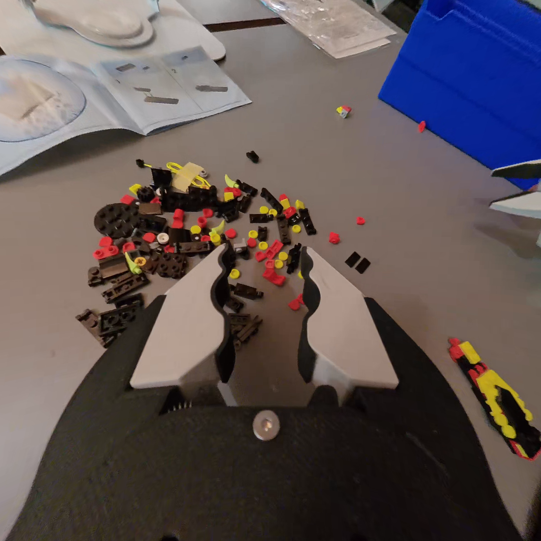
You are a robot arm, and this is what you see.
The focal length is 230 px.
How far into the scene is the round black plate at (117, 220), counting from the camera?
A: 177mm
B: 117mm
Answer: A
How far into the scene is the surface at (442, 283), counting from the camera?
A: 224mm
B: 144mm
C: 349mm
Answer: A
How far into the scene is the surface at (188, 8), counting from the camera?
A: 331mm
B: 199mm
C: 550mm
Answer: A
